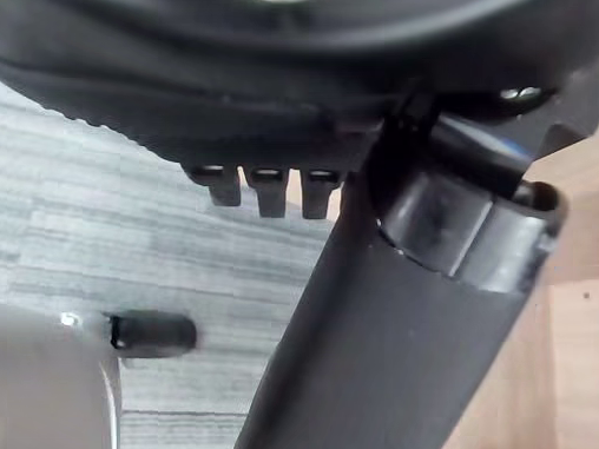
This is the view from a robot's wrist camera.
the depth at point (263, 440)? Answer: I'd estimate 5.9 cm.
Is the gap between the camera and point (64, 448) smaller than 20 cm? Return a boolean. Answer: True
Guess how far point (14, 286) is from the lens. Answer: That's 52.0 cm.
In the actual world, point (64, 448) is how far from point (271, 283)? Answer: ~48.5 cm
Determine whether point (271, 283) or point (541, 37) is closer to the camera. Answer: Going with point (541, 37).
